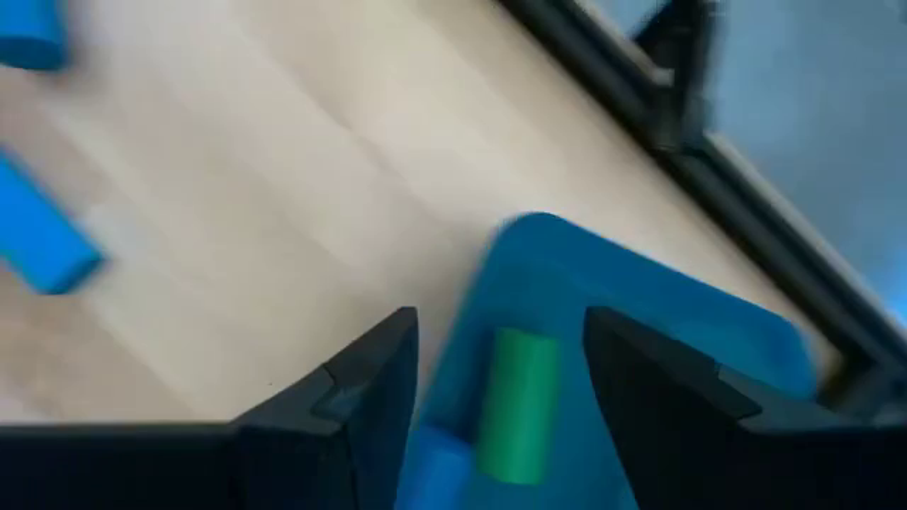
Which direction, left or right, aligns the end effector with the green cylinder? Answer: Right.
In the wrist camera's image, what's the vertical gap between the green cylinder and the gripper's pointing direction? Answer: Down: 0.076 m.
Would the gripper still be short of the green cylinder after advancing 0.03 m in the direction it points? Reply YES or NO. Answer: YES.
